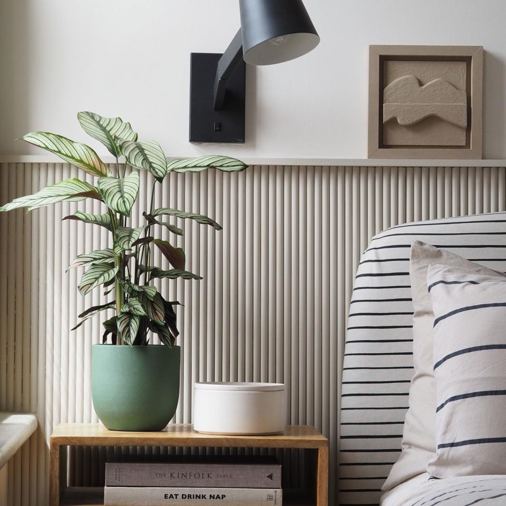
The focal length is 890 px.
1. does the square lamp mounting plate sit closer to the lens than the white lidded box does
Nope.
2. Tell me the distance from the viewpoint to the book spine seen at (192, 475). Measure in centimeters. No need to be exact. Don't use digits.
One hundred forty-two centimetres.
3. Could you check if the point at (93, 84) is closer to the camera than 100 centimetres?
Nope.
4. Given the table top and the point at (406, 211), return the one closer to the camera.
The table top.
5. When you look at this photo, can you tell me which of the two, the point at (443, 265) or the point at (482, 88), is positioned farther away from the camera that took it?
The point at (482, 88).
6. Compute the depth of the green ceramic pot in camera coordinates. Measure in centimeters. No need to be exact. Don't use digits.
One hundred forty-two centimetres.
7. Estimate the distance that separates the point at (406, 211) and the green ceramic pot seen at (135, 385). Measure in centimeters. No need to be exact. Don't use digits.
Sixty-two centimetres.
